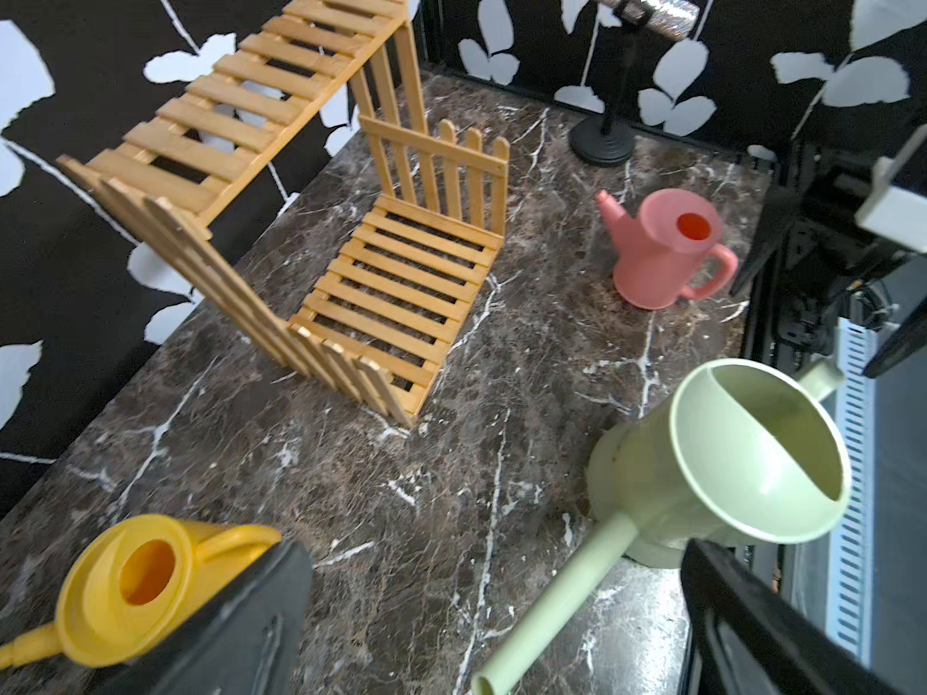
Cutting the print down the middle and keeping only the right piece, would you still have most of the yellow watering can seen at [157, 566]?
no
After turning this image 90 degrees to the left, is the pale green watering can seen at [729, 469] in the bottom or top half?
top
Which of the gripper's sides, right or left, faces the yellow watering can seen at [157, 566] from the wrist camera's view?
left
